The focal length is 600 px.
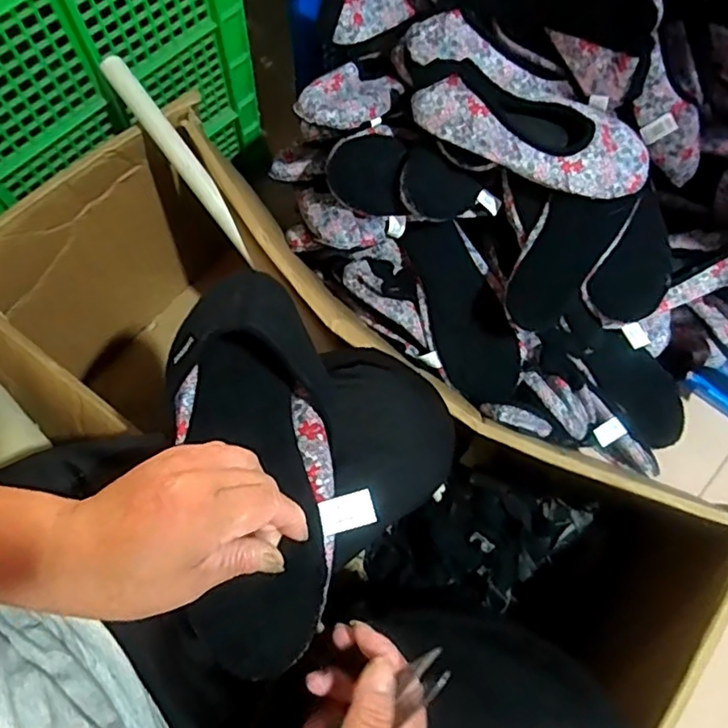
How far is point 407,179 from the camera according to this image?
0.673 m

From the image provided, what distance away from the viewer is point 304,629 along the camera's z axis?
0.350 m

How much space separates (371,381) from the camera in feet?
1.504

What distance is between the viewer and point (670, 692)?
487mm

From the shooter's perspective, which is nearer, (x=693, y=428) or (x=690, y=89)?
(x=690, y=89)

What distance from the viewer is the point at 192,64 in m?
0.700

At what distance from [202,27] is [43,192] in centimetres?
26.3

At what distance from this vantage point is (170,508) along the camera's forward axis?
29.4 centimetres

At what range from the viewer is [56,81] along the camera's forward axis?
58.0 cm

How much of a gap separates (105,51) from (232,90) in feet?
0.667

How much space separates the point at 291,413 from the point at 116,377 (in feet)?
1.798

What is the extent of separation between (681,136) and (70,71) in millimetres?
661

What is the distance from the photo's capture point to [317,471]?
0.385 metres

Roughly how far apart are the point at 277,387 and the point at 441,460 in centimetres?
15.9

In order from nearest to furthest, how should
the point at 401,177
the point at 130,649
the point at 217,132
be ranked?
the point at 130,649, the point at 401,177, the point at 217,132

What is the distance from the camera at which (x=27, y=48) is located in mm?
533

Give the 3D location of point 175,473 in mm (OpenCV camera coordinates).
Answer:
(-98, 57, 309)

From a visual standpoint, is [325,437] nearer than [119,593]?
No

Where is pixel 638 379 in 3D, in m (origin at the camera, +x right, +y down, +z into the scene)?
(0.337, 0.019, 0.738)

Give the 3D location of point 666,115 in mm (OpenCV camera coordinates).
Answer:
(345, -283, 683)

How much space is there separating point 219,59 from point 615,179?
488mm

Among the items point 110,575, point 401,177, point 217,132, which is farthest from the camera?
point 217,132

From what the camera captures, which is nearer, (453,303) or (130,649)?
(130,649)
